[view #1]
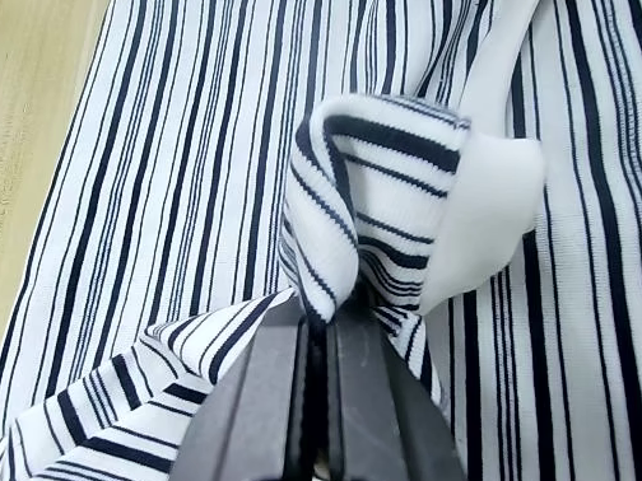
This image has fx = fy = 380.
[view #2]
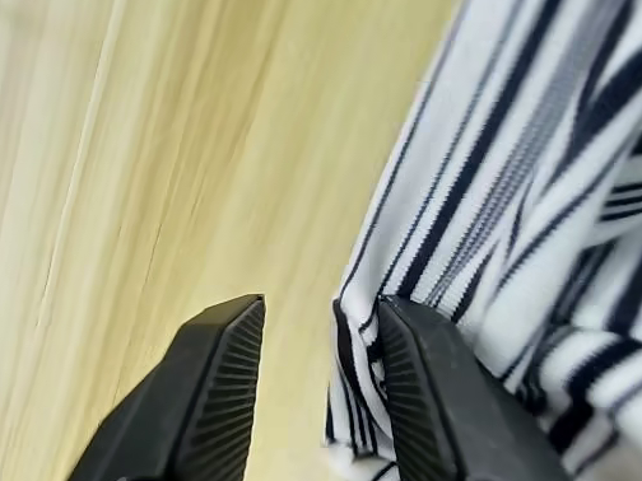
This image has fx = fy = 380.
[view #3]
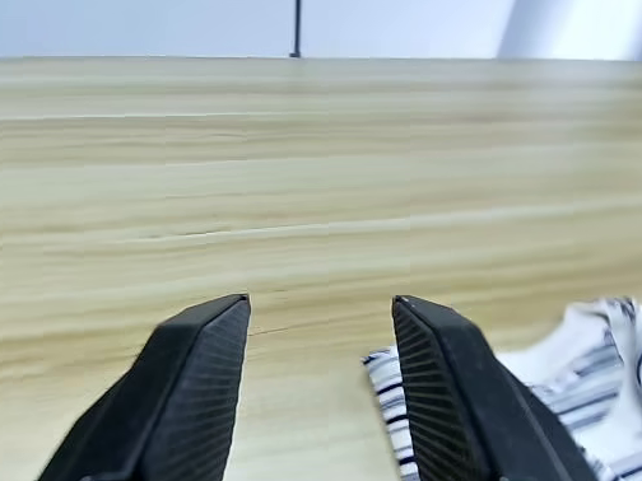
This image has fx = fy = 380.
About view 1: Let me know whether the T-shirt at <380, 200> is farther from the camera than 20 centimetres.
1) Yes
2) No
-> 2) No
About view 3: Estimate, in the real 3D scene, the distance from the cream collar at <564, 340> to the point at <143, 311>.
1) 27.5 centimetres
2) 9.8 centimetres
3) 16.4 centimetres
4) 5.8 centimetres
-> 1) 27.5 centimetres
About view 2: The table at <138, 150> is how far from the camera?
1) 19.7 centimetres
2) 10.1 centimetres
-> 1) 19.7 centimetres
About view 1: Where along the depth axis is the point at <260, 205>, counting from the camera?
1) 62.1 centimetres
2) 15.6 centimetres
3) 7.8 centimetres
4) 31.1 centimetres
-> 2) 15.6 centimetres
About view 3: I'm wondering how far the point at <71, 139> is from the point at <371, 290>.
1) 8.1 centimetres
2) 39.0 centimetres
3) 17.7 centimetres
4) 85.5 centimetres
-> 2) 39.0 centimetres
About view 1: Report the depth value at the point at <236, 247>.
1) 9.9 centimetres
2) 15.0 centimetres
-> 2) 15.0 centimetres
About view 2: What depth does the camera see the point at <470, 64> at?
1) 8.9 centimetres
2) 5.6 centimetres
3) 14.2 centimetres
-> 1) 8.9 centimetres
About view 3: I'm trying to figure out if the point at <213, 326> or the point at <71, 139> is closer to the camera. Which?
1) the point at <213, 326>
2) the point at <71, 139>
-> 1) the point at <213, 326>
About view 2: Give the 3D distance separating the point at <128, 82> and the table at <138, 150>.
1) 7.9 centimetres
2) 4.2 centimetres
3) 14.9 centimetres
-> 2) 4.2 centimetres
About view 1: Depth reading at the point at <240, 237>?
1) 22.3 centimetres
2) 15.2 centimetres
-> 2) 15.2 centimetres
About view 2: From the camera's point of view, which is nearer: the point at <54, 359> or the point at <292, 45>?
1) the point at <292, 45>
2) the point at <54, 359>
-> 1) the point at <292, 45>
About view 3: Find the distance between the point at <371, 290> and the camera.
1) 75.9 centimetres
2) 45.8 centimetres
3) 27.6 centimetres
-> 3) 27.6 centimetres
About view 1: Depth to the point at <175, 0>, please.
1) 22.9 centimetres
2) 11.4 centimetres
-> 1) 22.9 centimetres
